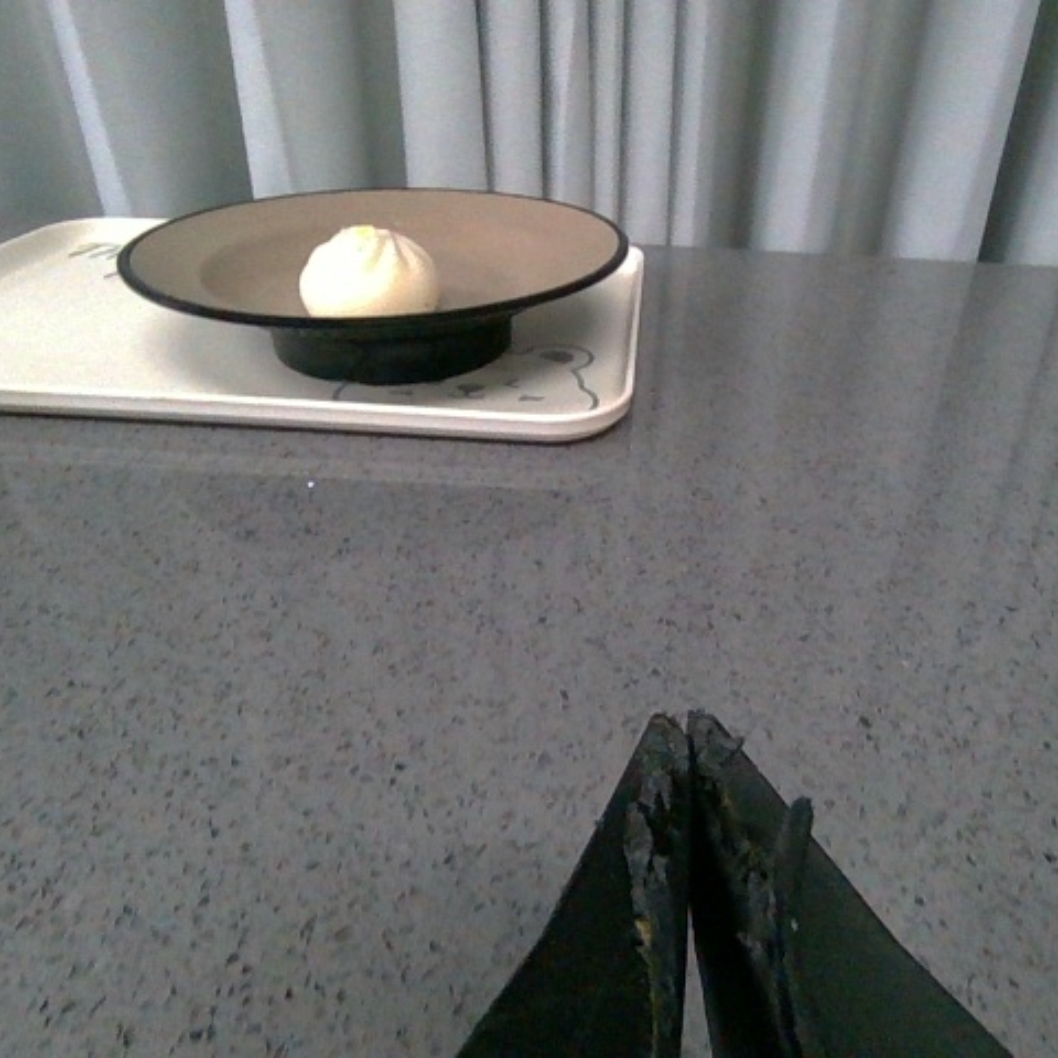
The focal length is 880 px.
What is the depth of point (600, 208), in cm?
62.9
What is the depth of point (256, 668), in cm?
23.7
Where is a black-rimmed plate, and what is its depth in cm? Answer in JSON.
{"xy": [527, 241], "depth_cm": 46.7}
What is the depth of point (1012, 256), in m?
0.640
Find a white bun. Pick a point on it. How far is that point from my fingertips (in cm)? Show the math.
Where the fingertips would meet: at (660, 736), depth ≈ 10.0 cm
White bun: at (366, 270), depth ≈ 37.1 cm
Forward = object depth - fingertip depth = 37.1 - 10.0 = 27.1 cm
Right of the fingertips ≈ -10.3 cm
Down from the fingertips ≈ -13.7 cm
Total distance = √(forward² + right² + down²) = √(27.1² + (-10.3)² + (-13.7)²) = 32.1 cm
